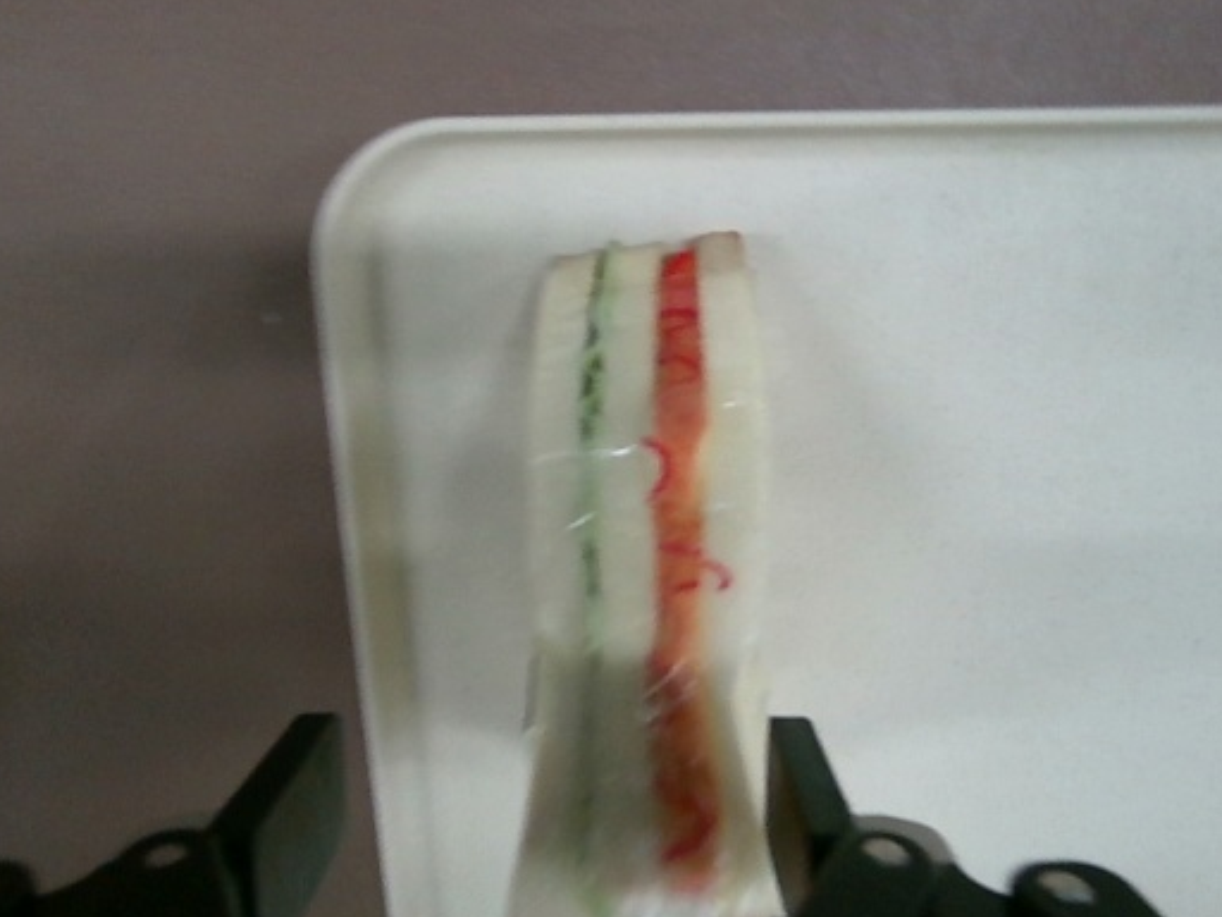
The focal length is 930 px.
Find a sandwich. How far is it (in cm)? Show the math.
Pixel: (647, 602)
Edge pixels: (531, 620), (757, 620)
Size in pixels = 757 - 531 = 226 px
Actual size ≈ 4.2 cm
Depth = focal length * actual size / size in pixels = 930 * 4.2 / 226 = 17.3 cm
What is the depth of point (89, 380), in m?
0.243
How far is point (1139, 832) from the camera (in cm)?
27.2
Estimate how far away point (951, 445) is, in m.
0.240
